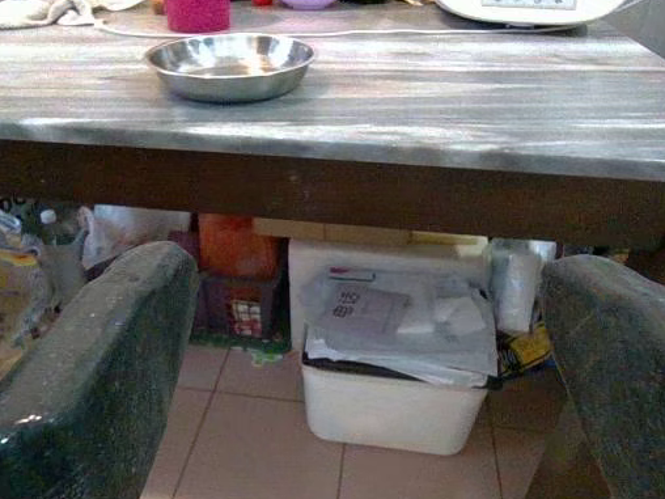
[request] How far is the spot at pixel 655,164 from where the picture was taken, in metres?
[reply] 0.379 m.
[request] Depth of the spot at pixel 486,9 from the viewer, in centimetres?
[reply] 68.8 cm.
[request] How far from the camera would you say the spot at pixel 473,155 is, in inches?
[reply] 15.3 in.
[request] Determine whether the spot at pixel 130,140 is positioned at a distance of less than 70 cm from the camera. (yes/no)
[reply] Yes.
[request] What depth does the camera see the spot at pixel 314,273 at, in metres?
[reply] 1.046 m.
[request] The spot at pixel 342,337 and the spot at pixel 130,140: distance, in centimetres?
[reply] 55.2 cm.
